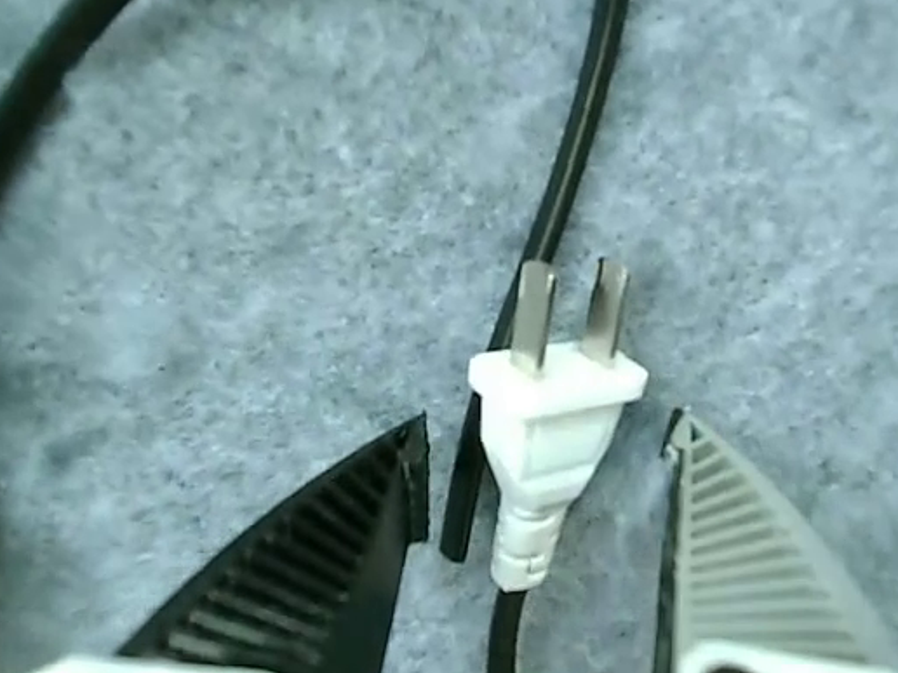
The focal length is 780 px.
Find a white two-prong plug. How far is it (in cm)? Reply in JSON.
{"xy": [554, 399], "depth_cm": 10.5}
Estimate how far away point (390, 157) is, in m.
0.11
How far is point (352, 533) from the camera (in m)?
0.10
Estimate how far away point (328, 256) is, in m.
0.12
